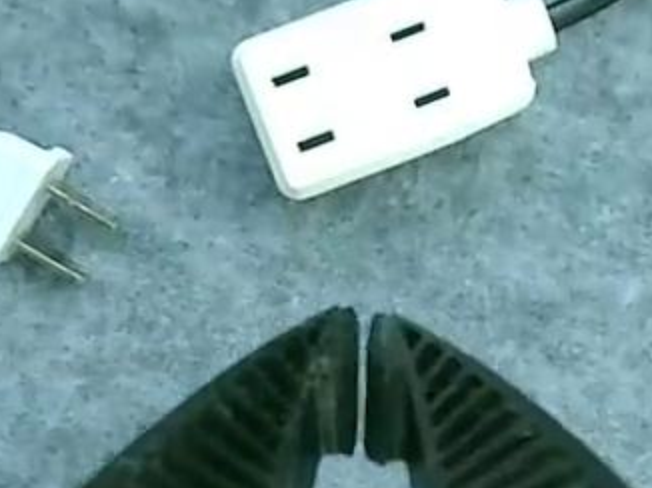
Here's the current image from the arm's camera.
the outlet socket near 385,75 z distance from camera (centimeters) ... 15.6
point-to-point distance pixel 59,101–the outlet socket near 385,75 (centimeters) ... 6.8
depth reading for pixel 481,141 (centimeters) ... 17.7
depth difference (pixel 149,147 farther than pixel 161,449) (centimeters) ... 8.2
pixel 59,101 z-depth (centimeters) ... 18.3
pixel 139,279 camera range (centimeters) ... 18.9
